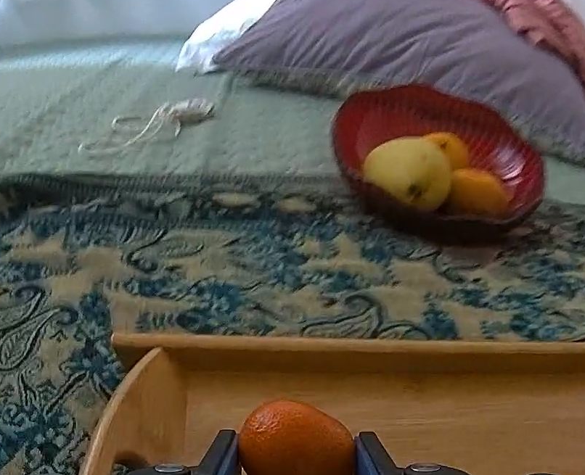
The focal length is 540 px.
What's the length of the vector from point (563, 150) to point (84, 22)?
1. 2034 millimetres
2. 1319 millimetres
2
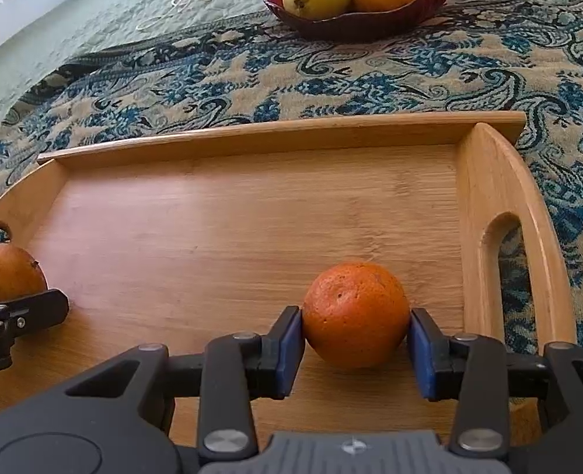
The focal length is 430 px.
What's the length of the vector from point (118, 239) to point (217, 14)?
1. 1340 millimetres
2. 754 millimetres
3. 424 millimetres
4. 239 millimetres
3
